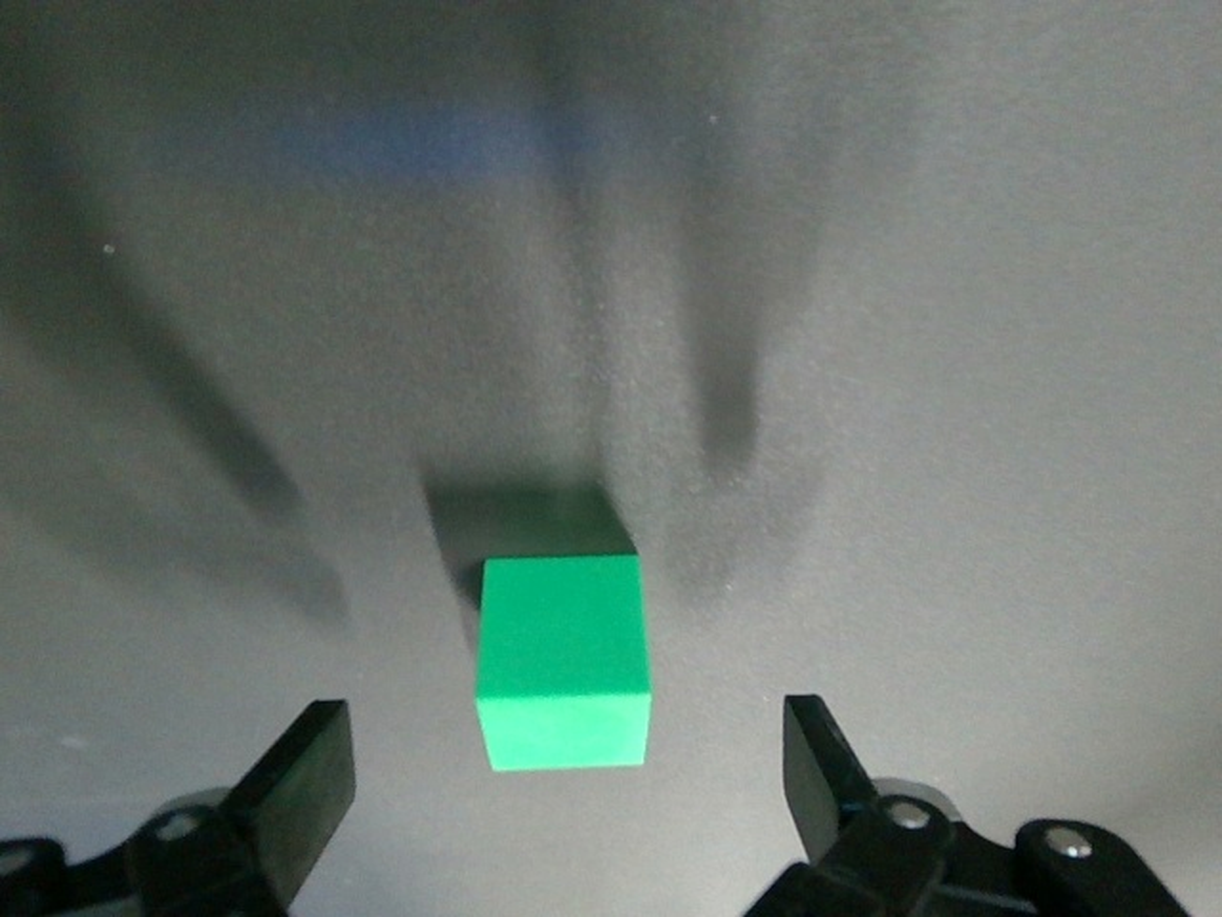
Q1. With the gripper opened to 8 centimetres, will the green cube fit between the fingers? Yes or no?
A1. Yes.

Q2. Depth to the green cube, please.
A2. 15.2 centimetres.

